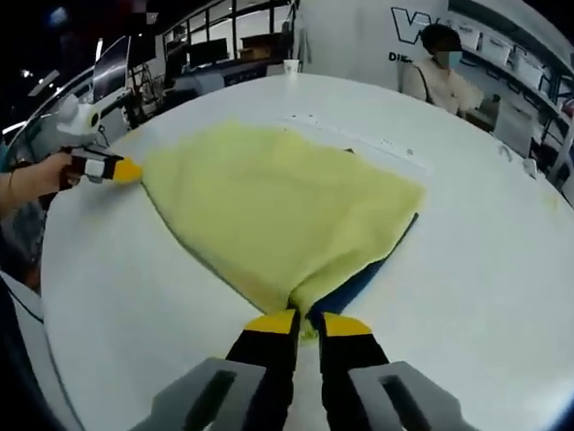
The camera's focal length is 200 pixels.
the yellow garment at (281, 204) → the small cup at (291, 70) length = 33.5 in.
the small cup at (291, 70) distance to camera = 29.7 in.
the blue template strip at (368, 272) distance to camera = 5.6 in.
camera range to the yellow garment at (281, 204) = 7.7 in.
